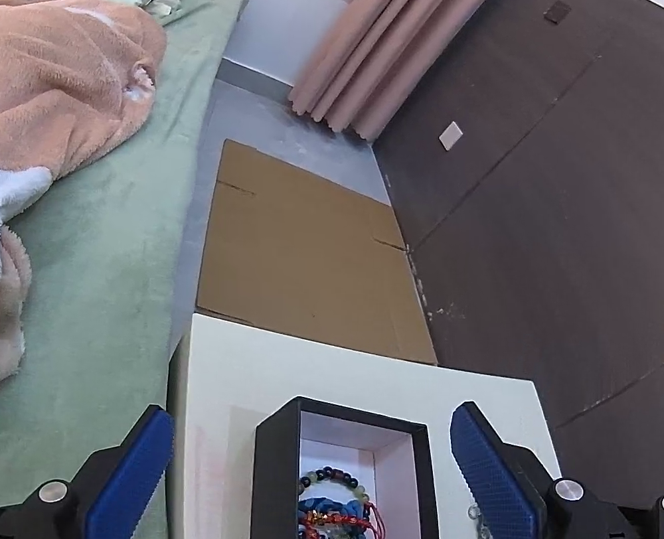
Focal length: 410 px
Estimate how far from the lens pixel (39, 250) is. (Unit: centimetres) 24.2 centimetres.
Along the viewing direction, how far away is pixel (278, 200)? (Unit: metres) 1.194 metres.
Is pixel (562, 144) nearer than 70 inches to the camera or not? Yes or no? Yes.
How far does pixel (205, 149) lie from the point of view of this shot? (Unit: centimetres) 117.1 centimetres.
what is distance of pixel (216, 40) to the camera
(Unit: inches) 26.3 inches.
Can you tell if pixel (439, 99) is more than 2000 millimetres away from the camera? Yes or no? No.
